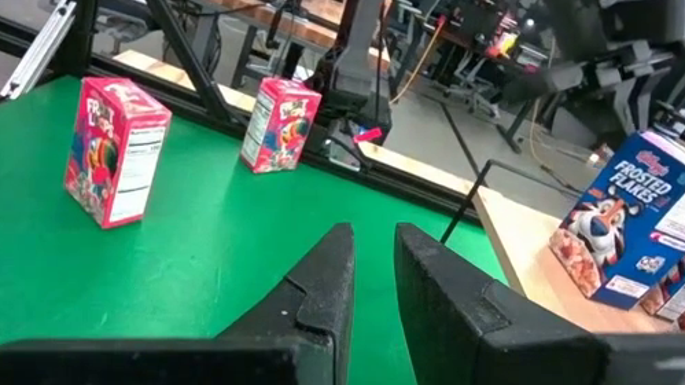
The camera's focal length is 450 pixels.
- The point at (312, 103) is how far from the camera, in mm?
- Roughly 590 mm.
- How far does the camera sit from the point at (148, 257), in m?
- Roughly 0.411 m.
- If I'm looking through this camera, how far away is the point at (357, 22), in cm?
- Roughly 60.3 cm.
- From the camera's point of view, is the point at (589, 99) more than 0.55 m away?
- No.
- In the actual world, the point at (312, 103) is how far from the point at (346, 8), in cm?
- Roughly 15.3 cm.
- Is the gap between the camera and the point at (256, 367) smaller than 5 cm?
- Yes.
